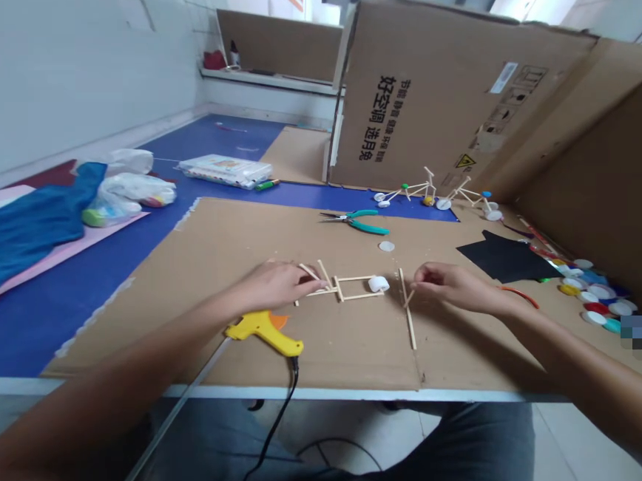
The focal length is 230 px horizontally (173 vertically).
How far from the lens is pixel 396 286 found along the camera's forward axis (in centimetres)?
41.6

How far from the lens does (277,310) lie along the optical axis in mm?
351

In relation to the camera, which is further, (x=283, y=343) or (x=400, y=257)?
(x=400, y=257)

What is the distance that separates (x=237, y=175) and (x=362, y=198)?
0.357 m

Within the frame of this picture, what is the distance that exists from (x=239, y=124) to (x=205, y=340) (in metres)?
1.158

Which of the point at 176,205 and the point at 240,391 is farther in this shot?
the point at 176,205

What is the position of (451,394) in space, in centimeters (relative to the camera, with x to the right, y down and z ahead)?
(17.2, 26.9, 27.8)

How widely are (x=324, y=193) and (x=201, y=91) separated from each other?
39.64 inches

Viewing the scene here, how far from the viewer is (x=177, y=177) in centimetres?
70.5

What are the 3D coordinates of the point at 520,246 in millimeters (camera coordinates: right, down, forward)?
(481, 20, 519)

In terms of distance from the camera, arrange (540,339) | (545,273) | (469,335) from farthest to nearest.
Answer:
(545,273) → (469,335) → (540,339)

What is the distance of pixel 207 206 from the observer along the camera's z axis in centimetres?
54.5

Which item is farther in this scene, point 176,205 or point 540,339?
point 176,205

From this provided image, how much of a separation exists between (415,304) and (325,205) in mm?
413

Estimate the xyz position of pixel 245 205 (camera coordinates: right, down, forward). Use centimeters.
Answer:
(-17.3, -10.6, 55.8)

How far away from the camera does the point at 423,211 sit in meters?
0.657

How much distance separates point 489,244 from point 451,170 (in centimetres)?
31.4

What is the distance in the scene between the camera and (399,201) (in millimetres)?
698

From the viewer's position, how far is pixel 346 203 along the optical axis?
66.1 cm

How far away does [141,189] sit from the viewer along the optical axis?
20.76 inches

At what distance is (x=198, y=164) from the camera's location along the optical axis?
67.5 centimetres

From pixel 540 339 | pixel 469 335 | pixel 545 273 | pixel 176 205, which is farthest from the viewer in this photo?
pixel 176 205

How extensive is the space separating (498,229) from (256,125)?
111.1 cm
